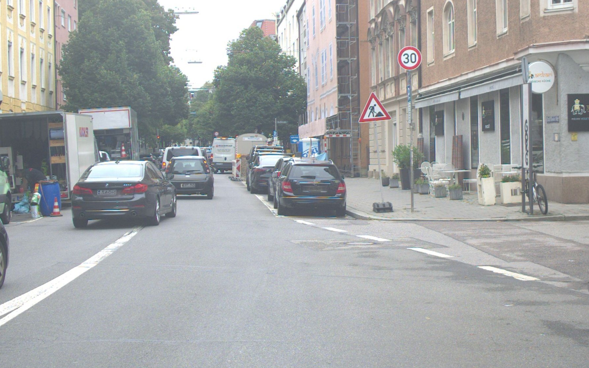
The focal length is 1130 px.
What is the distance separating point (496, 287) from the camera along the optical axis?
13.3 meters

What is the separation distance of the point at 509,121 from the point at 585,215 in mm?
9182

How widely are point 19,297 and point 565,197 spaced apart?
60.6 feet

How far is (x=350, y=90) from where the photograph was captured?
2883 inches

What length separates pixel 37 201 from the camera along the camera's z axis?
3248 cm

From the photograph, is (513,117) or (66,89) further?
(66,89)

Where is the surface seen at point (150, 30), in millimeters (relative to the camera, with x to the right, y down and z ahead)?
(-9488, -10012, 73922)

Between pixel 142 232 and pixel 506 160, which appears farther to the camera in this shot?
pixel 506 160

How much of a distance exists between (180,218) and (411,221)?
5550 mm

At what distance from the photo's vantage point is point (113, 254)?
17.9 meters

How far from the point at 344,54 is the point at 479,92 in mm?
29277

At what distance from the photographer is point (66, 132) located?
33.2 m

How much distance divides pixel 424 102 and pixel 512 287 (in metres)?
34.5

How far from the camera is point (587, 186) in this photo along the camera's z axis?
27.5 m

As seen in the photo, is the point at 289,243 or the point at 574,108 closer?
the point at 289,243

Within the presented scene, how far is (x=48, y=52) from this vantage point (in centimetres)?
7074

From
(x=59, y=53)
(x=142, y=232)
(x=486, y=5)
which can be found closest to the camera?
(x=142, y=232)

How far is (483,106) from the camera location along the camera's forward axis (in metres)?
37.0

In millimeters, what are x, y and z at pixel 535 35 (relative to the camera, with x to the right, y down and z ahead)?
(6148, -3769, 28740)

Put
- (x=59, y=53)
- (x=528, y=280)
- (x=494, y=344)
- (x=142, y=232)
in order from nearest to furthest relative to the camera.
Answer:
(x=494, y=344) < (x=528, y=280) < (x=142, y=232) < (x=59, y=53)

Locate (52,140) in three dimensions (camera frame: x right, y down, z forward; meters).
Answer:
(-8.27, -1.49, 38.41)

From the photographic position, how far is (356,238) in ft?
66.8

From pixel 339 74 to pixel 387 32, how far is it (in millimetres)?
10962
